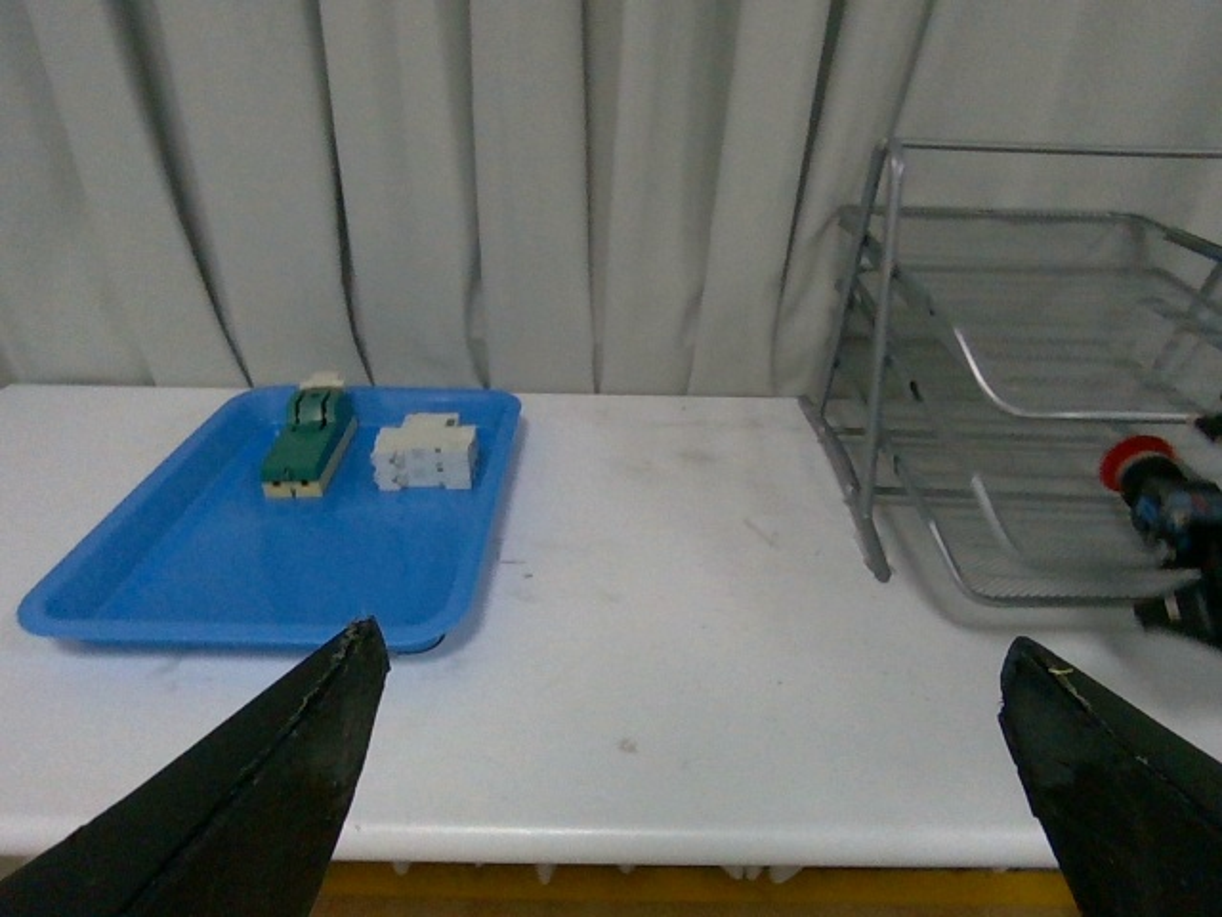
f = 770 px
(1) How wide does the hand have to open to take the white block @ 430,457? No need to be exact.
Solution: 8 centimeters
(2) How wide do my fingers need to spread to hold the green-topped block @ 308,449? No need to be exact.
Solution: 5 centimeters
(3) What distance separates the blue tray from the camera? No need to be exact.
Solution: 54 centimeters
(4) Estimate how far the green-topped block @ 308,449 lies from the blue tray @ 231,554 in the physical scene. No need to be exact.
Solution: 10 centimeters
